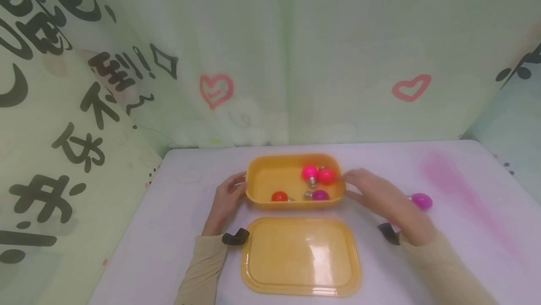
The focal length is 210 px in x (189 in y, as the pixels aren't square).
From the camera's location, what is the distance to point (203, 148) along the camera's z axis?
2.433ft

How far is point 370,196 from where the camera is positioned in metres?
0.38

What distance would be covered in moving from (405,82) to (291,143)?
0.35 m

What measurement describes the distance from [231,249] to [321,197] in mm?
255

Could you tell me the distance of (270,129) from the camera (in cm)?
65.8

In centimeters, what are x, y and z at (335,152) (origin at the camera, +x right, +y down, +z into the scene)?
(23.3, 0.0, 66.7)

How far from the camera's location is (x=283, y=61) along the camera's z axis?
504 mm

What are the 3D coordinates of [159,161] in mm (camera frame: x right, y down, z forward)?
(-348, 34, 688)

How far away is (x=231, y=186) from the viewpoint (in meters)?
0.51

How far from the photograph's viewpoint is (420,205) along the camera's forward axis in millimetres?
472

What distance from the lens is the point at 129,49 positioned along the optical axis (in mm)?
476

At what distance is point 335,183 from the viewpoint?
0.55m

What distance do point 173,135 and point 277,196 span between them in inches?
17.03

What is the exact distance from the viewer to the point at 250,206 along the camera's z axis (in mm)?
550

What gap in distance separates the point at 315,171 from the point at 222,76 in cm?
37.9

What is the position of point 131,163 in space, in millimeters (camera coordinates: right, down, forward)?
(-348, 33, 544)

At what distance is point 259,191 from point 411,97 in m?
0.49
